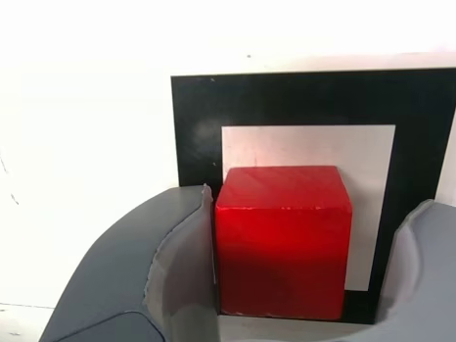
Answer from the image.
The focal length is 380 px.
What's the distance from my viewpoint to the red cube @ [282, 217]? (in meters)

Around 0.11 m.

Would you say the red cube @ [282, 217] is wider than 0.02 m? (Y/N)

Y.

